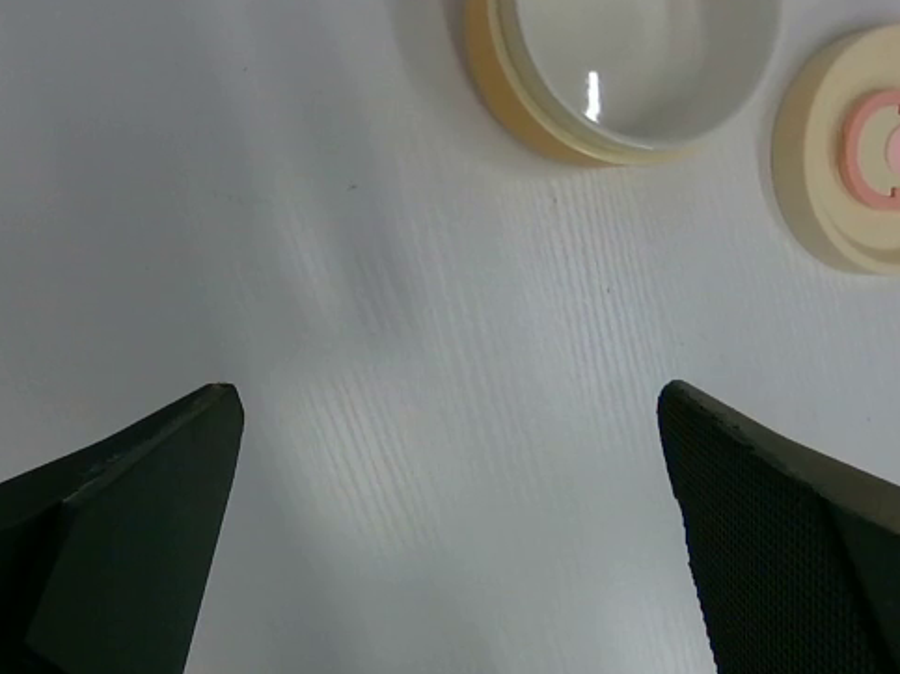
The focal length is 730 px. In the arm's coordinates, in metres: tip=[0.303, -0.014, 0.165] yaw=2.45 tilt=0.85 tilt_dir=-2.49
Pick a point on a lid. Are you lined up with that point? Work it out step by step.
Lid: pixel (886, 138)
Where the gripper would land, going straight down: (357, 338)
Offset right in the picture: about 0.240 m
Offset up in the picture: about 0.087 m
Picture right, in the arm's axes = (cos(yaw), sin(yaw)) = (cos(2.45), sin(2.45)) = (-0.770, 0.638)
Picture up, in the arm's axes = (-sin(yaw), cos(yaw)) = (-0.638, -0.770)
Move = offset right * picture right + offset up * picture up = 0.240 * (-0.770, 0.638) + 0.087 * (-0.638, -0.770) = (-0.240, 0.086) m
New position = tip + move = (0.303, -0.014) + (-0.240, 0.086) = (0.063, 0.072) m
Length of the move = sqrt((-0.240)^2 + 0.086^2) = 0.255 m
Lined up (within 0.02 m)? 0.255 >= 0.02, so no
